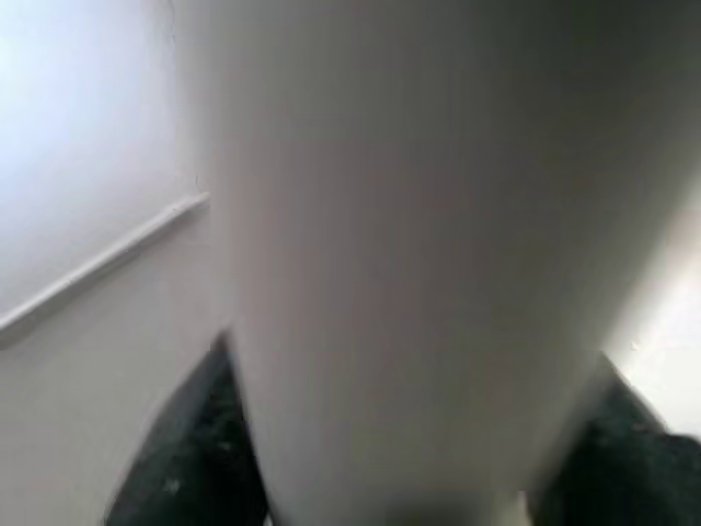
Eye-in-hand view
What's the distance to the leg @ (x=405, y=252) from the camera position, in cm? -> 7.0 cm
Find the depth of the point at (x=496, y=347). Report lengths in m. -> 0.072 m
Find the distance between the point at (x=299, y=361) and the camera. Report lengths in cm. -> 7.3 cm
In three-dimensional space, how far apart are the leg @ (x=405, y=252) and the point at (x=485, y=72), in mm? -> 32 mm
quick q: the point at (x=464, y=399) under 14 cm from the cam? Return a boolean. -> true
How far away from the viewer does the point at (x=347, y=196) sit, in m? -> 0.074 m
